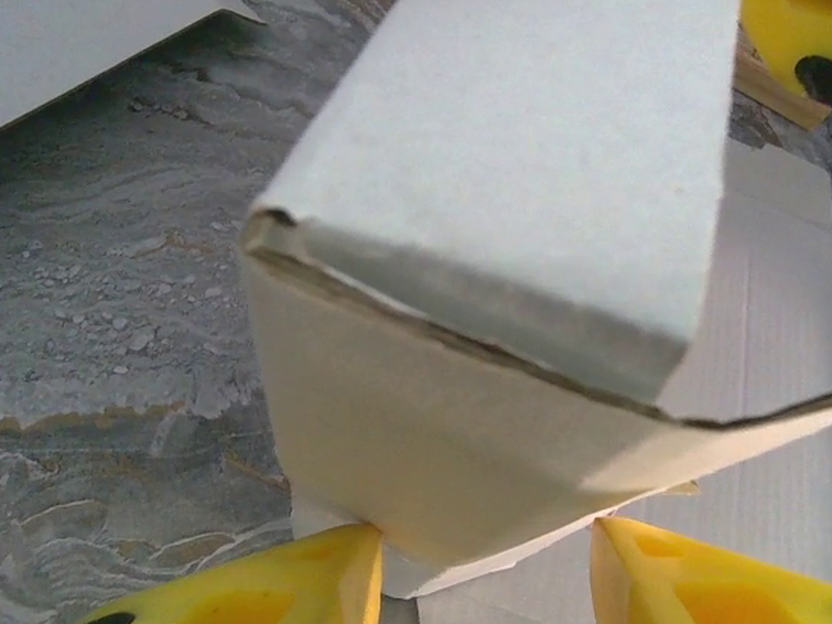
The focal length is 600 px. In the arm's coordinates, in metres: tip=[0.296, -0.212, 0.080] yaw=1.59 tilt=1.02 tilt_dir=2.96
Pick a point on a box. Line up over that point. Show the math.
Box: pixel (498, 267)
Where the gripper would land: (482, 552)
Gap right in the image ≈ -0.018 m (measured parallel to the ground, though from here the point appears right of the landing spot)
Gap up in the image ≈ 0.009 m
Image right, in the arm's axes = (cos(yaw), sin(yaw)) = (cos(1.59), sin(1.59)) = (-0.019, 1.000)
Image up, in the arm's axes = (-sin(yaw), cos(yaw)) = (-1.000, -0.019)
Move = gap right * image right + gap up * image up = -0.018 * (-0.019, 1.000) + 0.009 * (-1.000, -0.019) = (-0.009, -0.018) m
Target = tip + move = (0.296, -0.212) + (-0.009, -0.018) = (0.287, -0.230) m
Length of the move = sqrt((-0.009)^2 + (-0.018)^2) = 0.02012 m
Lined up to begin with (within 0.02 m)? 0.02012 >= 0.02, so no
